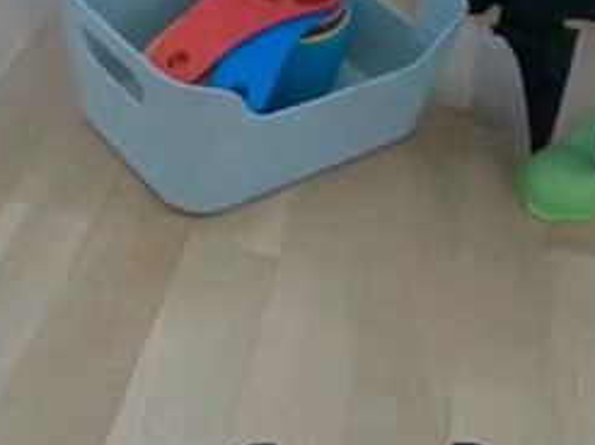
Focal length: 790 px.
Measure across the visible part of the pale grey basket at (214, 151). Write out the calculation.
Real span ≈ 21.2 cm
Edges: (81, 95), (458, 20)
Span in the image = sqrt((458 - 81)^2 + (95 - 20)^2) = 384 px
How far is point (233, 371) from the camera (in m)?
0.352
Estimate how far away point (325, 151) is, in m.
0.426
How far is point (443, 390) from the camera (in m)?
0.363
